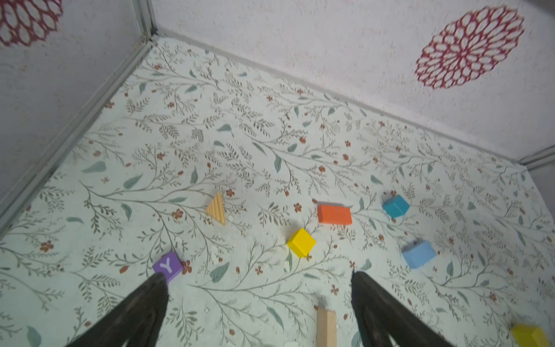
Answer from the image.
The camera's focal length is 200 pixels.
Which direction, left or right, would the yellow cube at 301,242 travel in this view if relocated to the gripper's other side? Left.
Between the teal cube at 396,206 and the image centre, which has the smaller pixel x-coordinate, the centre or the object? The centre.
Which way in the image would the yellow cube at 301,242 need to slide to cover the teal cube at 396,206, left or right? Right.
